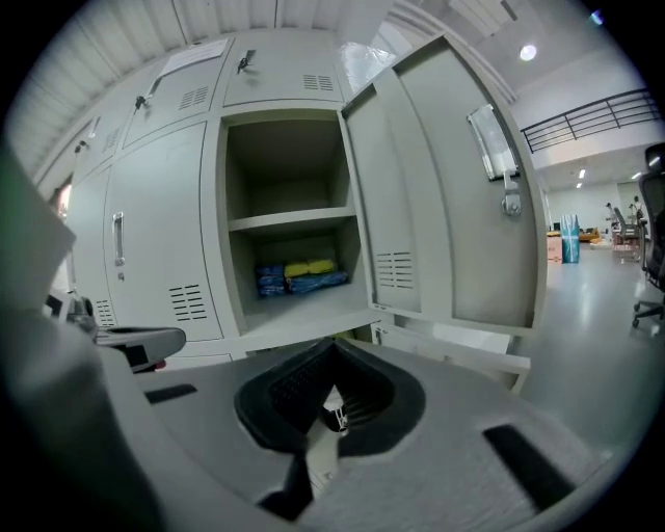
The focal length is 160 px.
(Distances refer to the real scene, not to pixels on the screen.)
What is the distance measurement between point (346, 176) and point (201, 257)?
0.39 m

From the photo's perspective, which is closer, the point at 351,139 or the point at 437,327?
the point at 437,327

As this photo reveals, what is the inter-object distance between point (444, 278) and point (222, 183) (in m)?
0.38

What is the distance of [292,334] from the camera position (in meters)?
0.25

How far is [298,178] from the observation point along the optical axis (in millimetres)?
597

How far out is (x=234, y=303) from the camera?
0.769 feet

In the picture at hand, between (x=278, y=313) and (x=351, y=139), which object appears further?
(x=278, y=313)

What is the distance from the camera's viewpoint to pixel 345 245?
0.52 metres

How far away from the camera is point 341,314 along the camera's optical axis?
284 mm

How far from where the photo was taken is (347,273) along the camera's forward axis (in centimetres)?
54.4

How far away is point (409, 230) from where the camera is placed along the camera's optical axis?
0.713ft

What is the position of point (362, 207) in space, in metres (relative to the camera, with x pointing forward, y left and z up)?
(0.285, -0.051, 0.102)

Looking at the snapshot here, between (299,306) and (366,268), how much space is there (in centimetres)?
19.1

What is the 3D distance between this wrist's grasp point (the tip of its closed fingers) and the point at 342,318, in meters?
0.18

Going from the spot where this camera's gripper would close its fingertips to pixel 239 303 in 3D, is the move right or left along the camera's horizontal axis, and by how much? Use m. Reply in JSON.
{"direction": "left", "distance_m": 0.162}

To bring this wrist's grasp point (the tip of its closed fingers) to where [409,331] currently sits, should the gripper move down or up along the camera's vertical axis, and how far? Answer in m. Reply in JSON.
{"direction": "down", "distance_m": 0.065}

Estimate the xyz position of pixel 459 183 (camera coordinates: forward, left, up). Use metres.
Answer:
(0.148, -0.150, 0.094)

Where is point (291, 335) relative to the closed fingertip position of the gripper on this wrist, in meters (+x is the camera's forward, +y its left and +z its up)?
(0.145, 0.069, -0.075)

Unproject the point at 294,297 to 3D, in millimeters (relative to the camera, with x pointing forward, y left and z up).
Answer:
(452, 121, -109)

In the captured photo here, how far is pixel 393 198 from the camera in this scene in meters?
0.23

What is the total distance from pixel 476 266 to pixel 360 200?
0.718 feet

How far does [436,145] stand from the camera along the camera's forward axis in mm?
155

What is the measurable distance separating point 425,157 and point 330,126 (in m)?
0.27

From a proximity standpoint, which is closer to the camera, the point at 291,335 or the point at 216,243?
the point at 216,243

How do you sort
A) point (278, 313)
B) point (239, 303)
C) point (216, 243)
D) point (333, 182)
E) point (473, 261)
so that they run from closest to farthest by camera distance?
point (473, 261)
point (216, 243)
point (239, 303)
point (278, 313)
point (333, 182)

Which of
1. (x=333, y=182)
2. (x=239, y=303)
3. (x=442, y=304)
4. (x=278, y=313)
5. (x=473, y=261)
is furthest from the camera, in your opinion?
(x=333, y=182)

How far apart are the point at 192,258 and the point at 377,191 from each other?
33.3 centimetres
